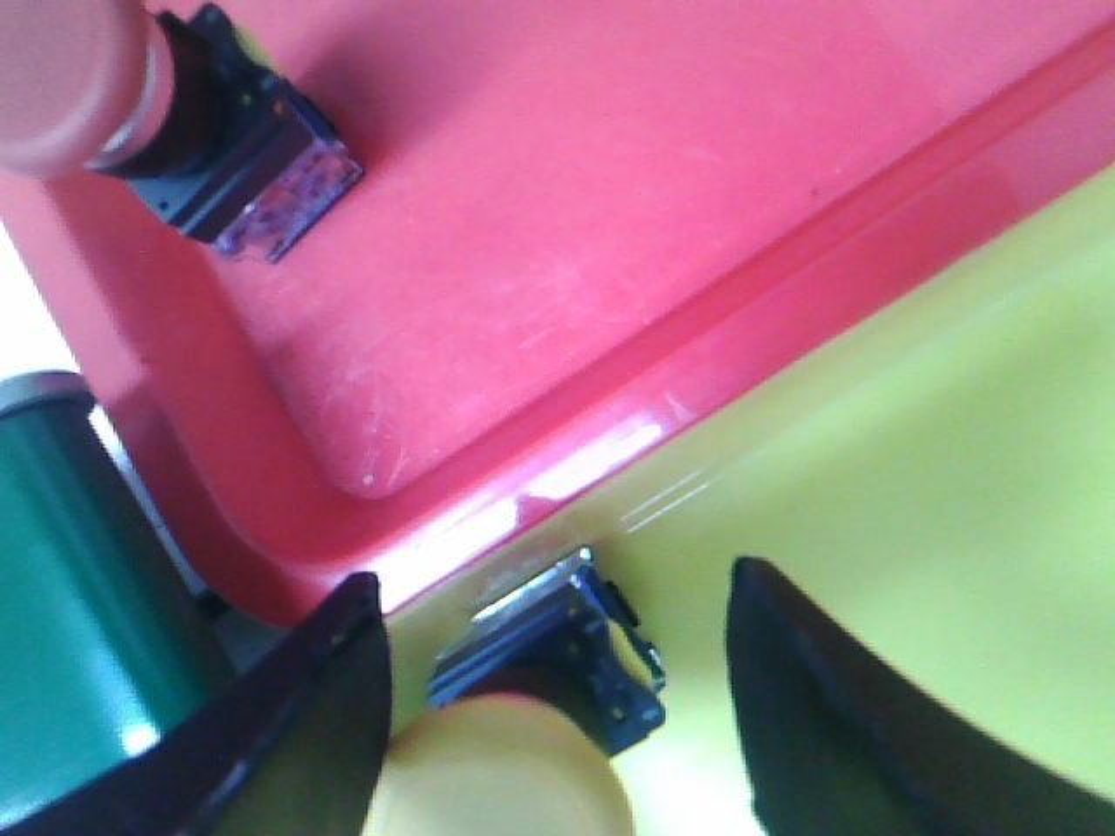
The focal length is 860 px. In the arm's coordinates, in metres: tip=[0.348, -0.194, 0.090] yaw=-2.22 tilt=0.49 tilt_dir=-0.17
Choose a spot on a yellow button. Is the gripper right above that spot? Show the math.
Yellow button: pixel (525, 751)
Going straight down, the gripper lands at: (652, 564)
Gap right in the image ~ -0.005 m
Gap up in the image ~ -0.012 m
Image right, in the arm's axes = (cos(yaw), sin(yaw)) = (cos(-2.22), sin(-2.22)) = (-0.605, -0.797)
Image up, in the arm's axes = (-sin(yaw), cos(yaw)) = (0.797, -0.605)
Move = gap right * image right + gap up * image up = -0.005 * (-0.605, -0.797) + (-0.012) * (0.797, -0.605) = (-0.007, 0.011) m
Goal = tip + move = (0.348, -0.194) + (-0.007, 0.011) = (0.341, -0.183) m
Length of the move = sqrt((-0.007)**2 + 0.011**2) = 0.013 m
Lined up (within 0.02 m)? 0.013 < 0.02, so yes
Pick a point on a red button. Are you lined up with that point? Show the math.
Red button: pixel (166, 105)
Going straight down, the gripper lands at: (652, 564)
Gap right in the image ~ -0.068 m
Gap up in the image ~ 0.084 m
Image right, in the arm's axes = (cos(yaw), sin(yaw)) = (cos(-2.22), sin(-2.22)) = (-0.605, -0.797)
Image up, in the arm's axes = (-sin(yaw), cos(yaw)) = (0.797, -0.605)
Move = gap right * image right + gap up * image up = -0.068 * (-0.605, -0.797) + 0.084 * (0.797, -0.605) = (0.108, 0.003) m
Goal = tip + move = (0.348, -0.194) + (0.108, 0.003) = (0.456, -0.191) m
Length of the move = sqrt(0.108**2 + 0.003**2) = 0.108 m
Lined up (within 0.02 m)? 0.108 >= 0.02, so no
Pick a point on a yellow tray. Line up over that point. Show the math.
Yellow tray: pixel (906, 453)
Going straight down, the gripper lands at: (652, 564)
Gap right in the image ~ 0.053 m
Gap up in the image ~ 0.024 m
Image right, in the arm's axes = (cos(yaw), sin(yaw)) = (cos(-2.22), sin(-2.22)) = (-0.605, -0.797)
Image up, in the arm's axes = (-sin(yaw), cos(yaw)) = (0.797, -0.605)
Move = gap right * image right + gap up * image up = 0.053 * (-0.605, -0.797) + 0.024 * (0.797, -0.605) = (-0.013, -0.057) m
Goal = tip + move = (0.348, -0.194) + (-0.013, -0.057) = (0.335, -0.251) m
Length of the move = sqrt((-0.013)**2 + (-0.057)**2) = 0.058 m
Lined up before moving (within 0.02 m)? 0.058 >= 0.02, so no
